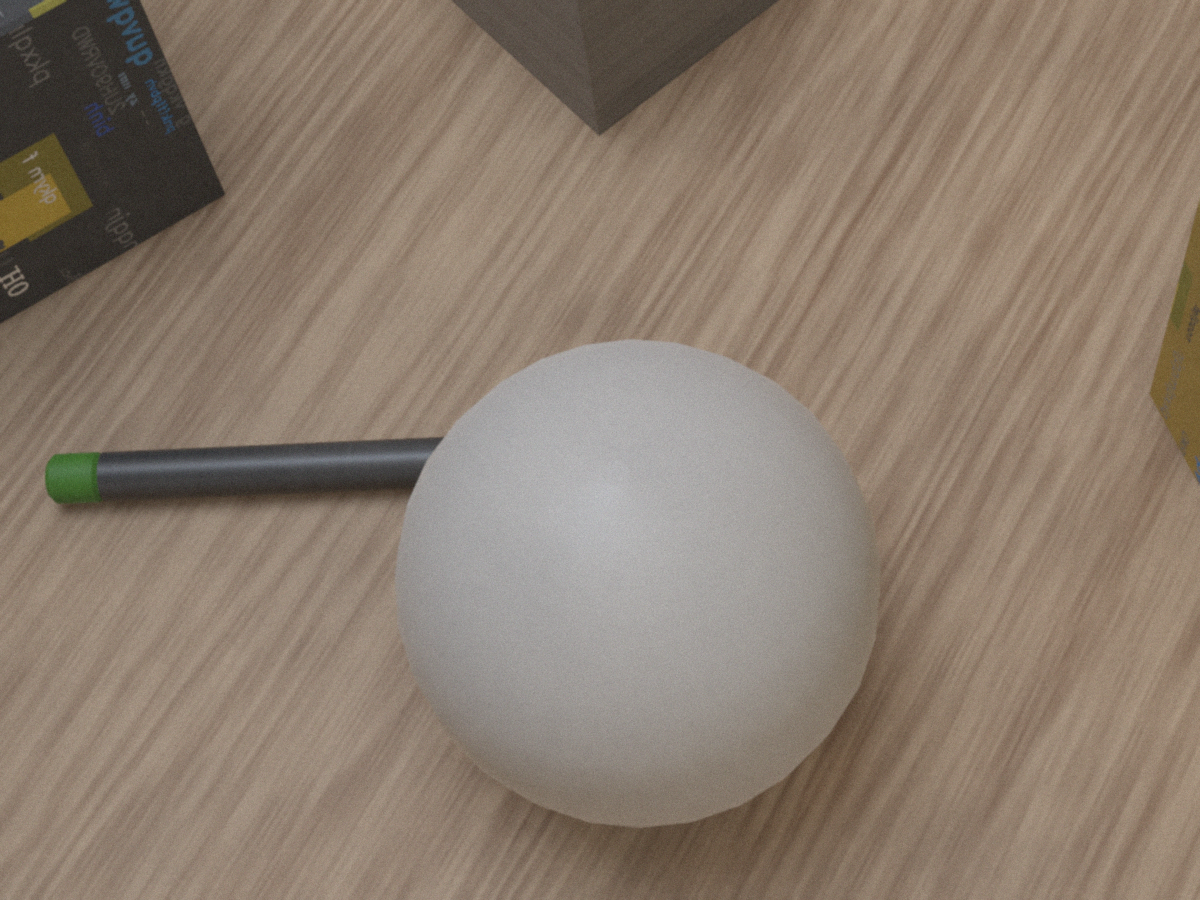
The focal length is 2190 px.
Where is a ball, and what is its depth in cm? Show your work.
Pixel: (637, 583)
Endpoints: (466, 754), (809, 410)
Size in pixels = √((809 - 466)² + (754 - 410)²) = 486 px
Physical size ≈ 6.9 cm
Depth = focal length × physical size / size in pixels = 2190 × 6.9 / 486 = 31.1 cm
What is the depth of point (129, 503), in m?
0.382
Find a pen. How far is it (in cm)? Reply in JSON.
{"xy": [238, 470], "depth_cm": 37.3}
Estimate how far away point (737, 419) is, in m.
0.303
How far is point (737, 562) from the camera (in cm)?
29.3
